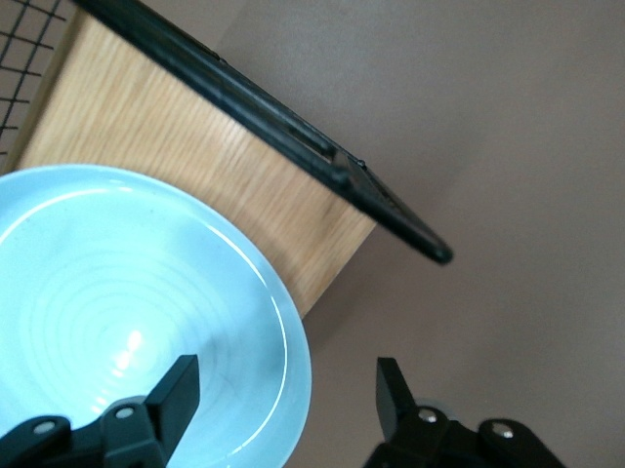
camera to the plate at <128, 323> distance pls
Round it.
The plate at <128, 323> has a depth from the camera of 18 centimetres.
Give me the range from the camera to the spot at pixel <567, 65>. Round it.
The z-distance from the camera to the spot at pixel <567, 65> is 29 centimetres.
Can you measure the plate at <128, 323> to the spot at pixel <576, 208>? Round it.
The vector from the plate at <128, 323> to the spot at pixel <576, 208> has a length of 34 centimetres.
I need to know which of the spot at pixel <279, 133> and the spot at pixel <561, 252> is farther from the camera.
Of the spot at pixel <279, 133> and the spot at pixel <561, 252>, the more distant from the viewpoint is the spot at pixel <561, 252>.
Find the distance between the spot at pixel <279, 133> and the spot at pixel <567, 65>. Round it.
Straight-line distance, the spot at pixel <279, 133> to the spot at pixel <567, 65>: 31 centimetres.
